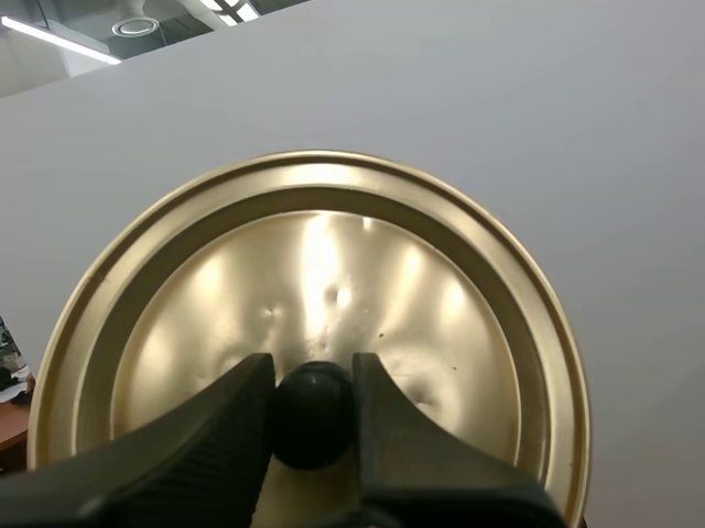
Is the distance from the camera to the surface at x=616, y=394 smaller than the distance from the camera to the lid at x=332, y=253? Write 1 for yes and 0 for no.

0

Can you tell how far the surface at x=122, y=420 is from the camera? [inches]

5.6 inches.

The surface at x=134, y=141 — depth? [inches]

19.0 inches.

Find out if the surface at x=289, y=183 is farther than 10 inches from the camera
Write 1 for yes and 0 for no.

0

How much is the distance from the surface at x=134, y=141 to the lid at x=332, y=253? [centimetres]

43.3 centimetres.

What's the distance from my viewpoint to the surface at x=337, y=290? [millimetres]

149 millimetres.

